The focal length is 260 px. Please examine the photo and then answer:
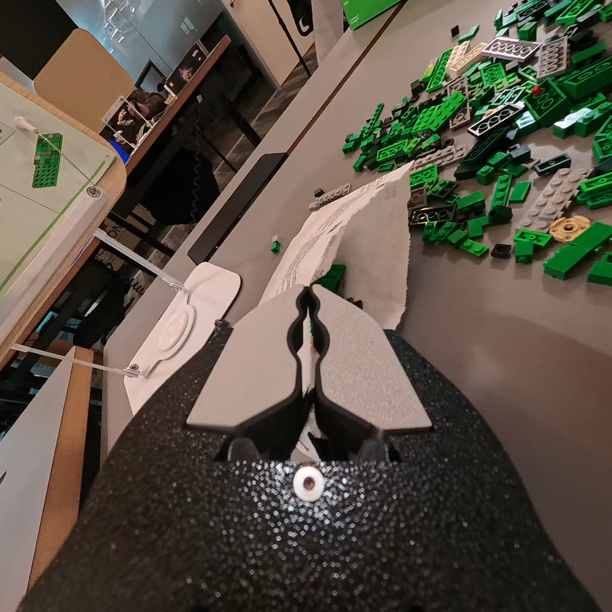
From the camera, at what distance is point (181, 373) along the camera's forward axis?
7.8 centimetres

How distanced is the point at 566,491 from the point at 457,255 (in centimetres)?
13.5

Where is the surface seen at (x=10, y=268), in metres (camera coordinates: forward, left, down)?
(0.239, 0.276, -0.035)

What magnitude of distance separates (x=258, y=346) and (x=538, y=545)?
77 millimetres

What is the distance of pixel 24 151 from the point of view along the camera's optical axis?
25.8cm

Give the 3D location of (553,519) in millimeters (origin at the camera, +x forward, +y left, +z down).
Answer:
(104, -101, 87)

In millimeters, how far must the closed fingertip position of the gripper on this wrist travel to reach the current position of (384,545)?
113

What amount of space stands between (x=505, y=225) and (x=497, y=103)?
0.415 ft

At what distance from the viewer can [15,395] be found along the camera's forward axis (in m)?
1.356

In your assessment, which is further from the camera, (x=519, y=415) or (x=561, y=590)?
(x=519, y=415)

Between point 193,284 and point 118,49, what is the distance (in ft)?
12.531

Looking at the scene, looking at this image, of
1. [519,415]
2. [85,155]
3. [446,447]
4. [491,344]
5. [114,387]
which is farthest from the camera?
[114,387]

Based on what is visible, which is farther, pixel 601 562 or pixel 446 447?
pixel 601 562

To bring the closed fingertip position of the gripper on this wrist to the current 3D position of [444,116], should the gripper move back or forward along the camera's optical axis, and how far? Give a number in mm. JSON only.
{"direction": "forward", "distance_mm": 92}

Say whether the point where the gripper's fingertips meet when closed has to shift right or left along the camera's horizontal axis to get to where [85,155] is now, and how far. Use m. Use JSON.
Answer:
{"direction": "left", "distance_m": 0.247}

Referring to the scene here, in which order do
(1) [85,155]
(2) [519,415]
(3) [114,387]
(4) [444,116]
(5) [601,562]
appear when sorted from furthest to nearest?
(3) [114,387], (1) [85,155], (4) [444,116], (2) [519,415], (5) [601,562]

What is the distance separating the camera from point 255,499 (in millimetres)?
47

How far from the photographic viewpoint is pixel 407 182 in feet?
0.524

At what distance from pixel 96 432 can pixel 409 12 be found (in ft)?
2.727

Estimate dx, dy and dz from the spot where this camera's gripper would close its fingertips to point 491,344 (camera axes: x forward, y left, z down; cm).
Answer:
(0.1, -10.4, 3.0)

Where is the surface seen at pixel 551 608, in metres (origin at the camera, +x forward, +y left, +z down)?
(0.037, -0.035, 0.043)

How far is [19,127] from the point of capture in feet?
0.851

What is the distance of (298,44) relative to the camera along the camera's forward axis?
3419 millimetres

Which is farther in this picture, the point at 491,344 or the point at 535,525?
the point at 491,344

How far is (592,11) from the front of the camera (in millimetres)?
199

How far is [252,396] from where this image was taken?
7.1cm

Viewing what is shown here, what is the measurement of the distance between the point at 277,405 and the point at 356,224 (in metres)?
0.129
